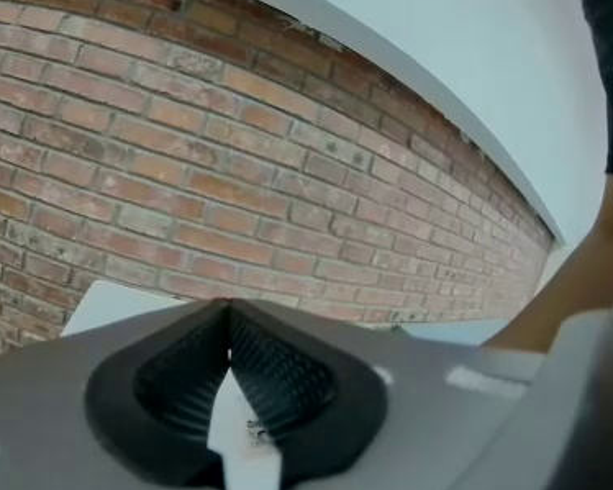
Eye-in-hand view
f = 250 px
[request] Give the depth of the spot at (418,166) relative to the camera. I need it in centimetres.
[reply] Depth: 71.5 cm.
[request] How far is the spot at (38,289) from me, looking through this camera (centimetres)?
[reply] It's roughly 34.4 cm from the lens.
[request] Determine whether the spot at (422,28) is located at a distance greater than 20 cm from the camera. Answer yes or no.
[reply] yes
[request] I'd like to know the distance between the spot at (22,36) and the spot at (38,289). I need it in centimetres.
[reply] About 54.7 cm, straight-line.
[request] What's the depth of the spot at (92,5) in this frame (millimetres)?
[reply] Around 207 mm.
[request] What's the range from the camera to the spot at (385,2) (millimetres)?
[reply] Approximately 356 mm.
